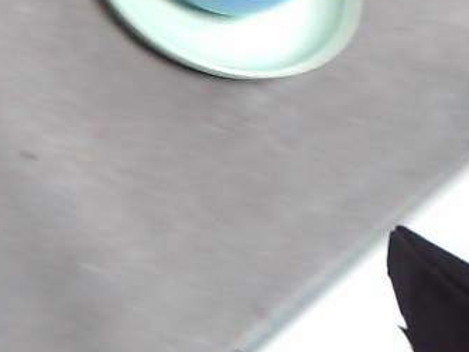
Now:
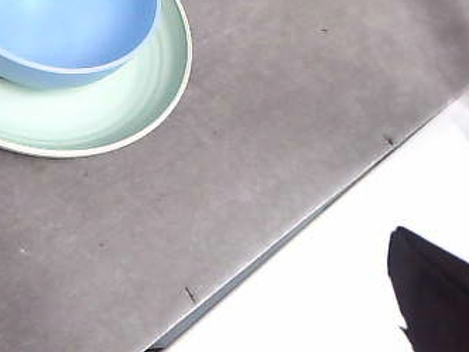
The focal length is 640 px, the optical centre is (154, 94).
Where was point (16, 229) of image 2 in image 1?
[82, 240]
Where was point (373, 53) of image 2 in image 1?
[456, 51]
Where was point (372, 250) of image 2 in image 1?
hidden
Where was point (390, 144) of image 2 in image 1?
out of view
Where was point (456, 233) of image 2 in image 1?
out of view
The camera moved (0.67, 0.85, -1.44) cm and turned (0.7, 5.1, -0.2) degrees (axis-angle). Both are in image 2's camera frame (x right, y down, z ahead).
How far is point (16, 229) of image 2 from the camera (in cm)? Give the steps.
Same point in image 1: (82, 240)
Lens distortion: small
Corrected for the turn = (82, 240) rotated by (-0.7, -5.1, 0.2) degrees = (23, 250)
Shift in y = 250 - 229 = 21 px
Pixels from centre = 250 - 94 = 156 px
Depth = (focal length · move down - pixels from centre · move ahead) / shift = (640 · 0.85 - 156 · (-1.44)) / 21 = (544 - (-224.64)) / 21 = 768.64 / 21 = 36.6 cm
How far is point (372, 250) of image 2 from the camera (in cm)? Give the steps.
Same point in image 1: hidden, so can't triangulate
Depth by eye ≈ 43.9 cm
